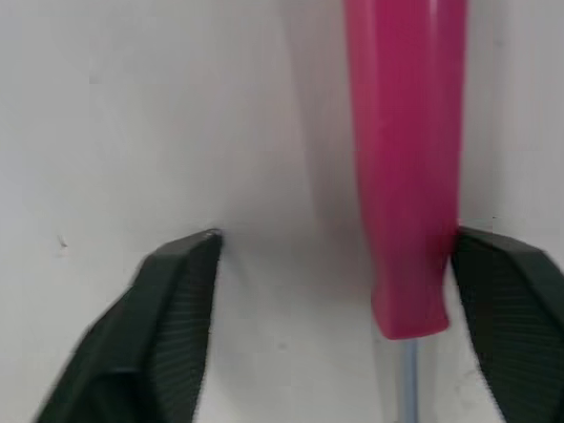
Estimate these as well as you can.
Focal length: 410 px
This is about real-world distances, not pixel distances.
The distance separating the point at (349, 100) and the point at (524, 114) is roughly 0.039 m.
From the lens, the point at (524, 114) is about 0.088 m away.
In camera coordinates, the point at (520, 38) has a depth of 0.082 m.
The depth at the point at (141, 210) is 0.096 m.
Along the camera's viewing axis, the point at (349, 100) is 0.087 m out.
From the lens, the point at (299, 96) is about 0.086 m away.
